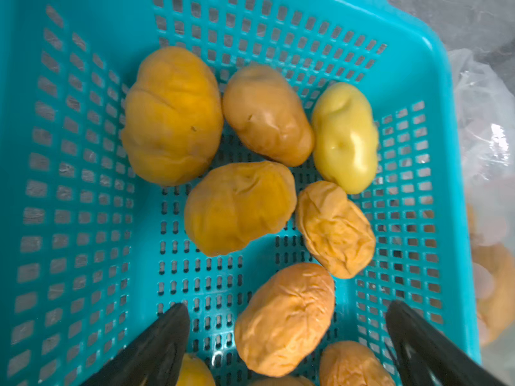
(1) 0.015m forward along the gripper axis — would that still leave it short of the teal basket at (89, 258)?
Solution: Yes.
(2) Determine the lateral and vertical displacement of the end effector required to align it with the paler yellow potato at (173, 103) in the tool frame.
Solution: 71mm left; 74mm up.
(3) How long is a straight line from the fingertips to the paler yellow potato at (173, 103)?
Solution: Roughly 133mm.
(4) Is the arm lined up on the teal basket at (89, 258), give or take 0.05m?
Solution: No.
